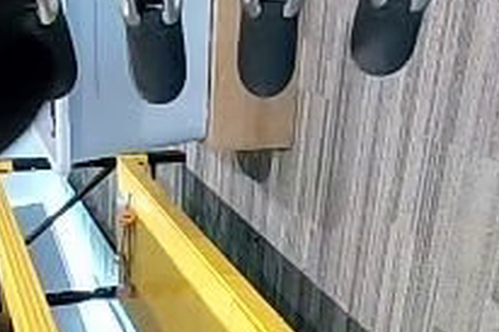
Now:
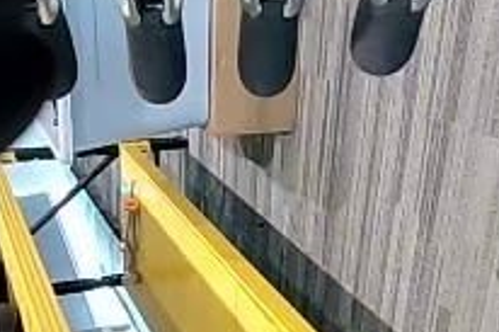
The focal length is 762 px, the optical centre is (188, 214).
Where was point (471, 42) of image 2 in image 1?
[470, 64]
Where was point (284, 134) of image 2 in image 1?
[282, 150]
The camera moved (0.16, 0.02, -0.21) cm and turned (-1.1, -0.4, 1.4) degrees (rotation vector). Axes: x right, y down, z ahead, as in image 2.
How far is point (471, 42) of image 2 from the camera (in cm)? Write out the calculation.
In image 1: (470, 64)
Lens distortion: small
Corrected for the turn = (470, 64) rotated by (1.1, 0.4, -1.4) degrees = (473, 41)
Shift in x = 473 - 471 = 2 px, too small to triangulate
Estimated depth ≈ 84.3 cm
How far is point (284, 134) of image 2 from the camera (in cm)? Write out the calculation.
In image 1: (282, 150)
Lens distortion: small
Corrected for the turn = (282, 150) rotated by (1.1, 0.4, -1.4) degrees = (286, 133)
Shift in x = 286 - 284 = 2 px, too small to triangulate
Estimated depth ≈ 123.6 cm
